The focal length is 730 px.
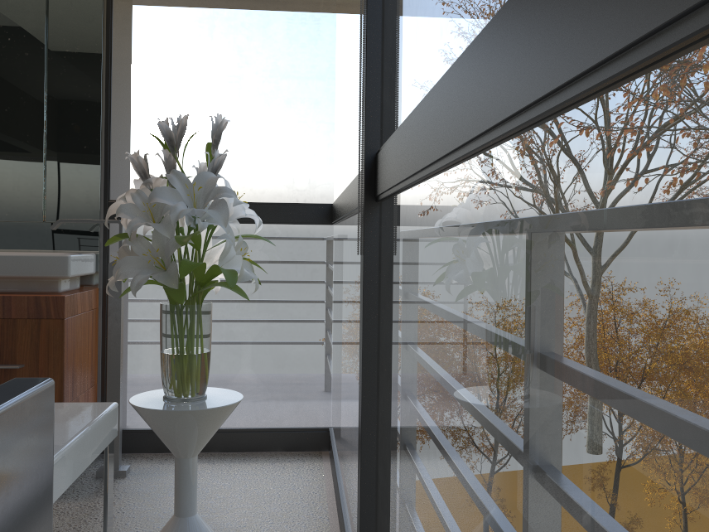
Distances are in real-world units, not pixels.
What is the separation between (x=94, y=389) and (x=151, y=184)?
4.60 ft

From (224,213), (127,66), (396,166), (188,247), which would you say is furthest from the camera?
(127,66)

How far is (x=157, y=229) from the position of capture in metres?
1.86

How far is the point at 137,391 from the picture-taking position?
25.9ft

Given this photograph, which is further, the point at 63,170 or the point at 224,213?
the point at 63,170

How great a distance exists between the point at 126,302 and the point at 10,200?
4507mm

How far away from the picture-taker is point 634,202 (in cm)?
163

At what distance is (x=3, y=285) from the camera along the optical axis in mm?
2751

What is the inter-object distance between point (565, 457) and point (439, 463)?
0.90ft

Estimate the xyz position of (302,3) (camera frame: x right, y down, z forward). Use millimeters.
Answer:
(-648, -3283, 9099)

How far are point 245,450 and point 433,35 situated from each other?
214 cm

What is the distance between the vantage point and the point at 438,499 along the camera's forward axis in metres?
2.46

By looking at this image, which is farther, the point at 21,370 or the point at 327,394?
the point at 327,394

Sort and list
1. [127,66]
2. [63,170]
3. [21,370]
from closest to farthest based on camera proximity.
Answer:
[21,370]
[63,170]
[127,66]

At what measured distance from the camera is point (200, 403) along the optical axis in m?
1.98

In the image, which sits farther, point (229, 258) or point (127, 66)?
point (127, 66)

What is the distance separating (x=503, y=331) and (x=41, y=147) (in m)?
2.03

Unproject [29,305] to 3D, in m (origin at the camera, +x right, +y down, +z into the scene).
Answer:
(-1.16, 0.14, 2.65)

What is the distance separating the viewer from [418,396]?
1723 inches

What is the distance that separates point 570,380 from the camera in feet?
9.35

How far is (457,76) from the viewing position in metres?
0.65

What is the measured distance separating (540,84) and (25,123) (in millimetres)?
3066

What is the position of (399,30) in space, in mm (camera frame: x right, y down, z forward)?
(170, -887, 2734)
